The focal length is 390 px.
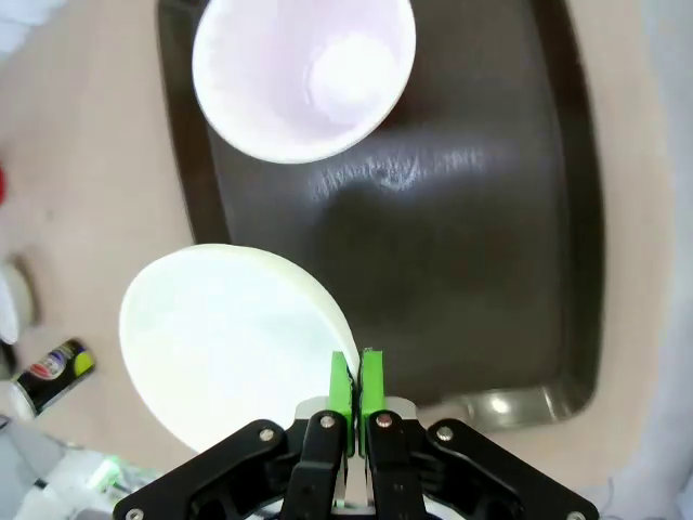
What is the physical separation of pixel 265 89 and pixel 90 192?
0.806 feet

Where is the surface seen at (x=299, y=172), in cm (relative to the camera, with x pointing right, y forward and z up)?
(-3.4, 27.2, 6.7)

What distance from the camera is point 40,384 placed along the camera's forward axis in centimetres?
32.0

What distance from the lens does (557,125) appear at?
0.728 ft

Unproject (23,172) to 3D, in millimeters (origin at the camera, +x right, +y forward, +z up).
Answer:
(-395, 350, 116)

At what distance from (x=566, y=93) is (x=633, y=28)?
87 mm

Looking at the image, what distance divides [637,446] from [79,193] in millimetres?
608

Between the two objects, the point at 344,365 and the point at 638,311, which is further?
the point at 638,311

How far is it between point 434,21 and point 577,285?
20.6 centimetres

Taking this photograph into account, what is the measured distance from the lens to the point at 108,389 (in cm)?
41.2

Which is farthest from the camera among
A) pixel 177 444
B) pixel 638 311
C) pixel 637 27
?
pixel 177 444

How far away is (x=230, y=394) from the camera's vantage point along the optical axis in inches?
7.46

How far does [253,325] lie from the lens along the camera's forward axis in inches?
6.91

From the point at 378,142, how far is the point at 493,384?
20.3 centimetres

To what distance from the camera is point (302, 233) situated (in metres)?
0.28

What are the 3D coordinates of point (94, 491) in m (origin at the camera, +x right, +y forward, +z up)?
(-0.557, 0.635, -0.493)

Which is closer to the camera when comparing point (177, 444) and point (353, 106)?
point (353, 106)

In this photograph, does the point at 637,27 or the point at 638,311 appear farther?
the point at 638,311

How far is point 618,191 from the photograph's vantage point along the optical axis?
223 mm

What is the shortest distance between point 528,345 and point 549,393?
0.155 ft

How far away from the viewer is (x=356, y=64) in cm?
23.2

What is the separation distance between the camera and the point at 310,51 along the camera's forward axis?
0.23 m

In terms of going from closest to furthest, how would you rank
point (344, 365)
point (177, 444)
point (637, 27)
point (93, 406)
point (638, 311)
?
1. point (344, 365)
2. point (637, 27)
3. point (638, 311)
4. point (177, 444)
5. point (93, 406)
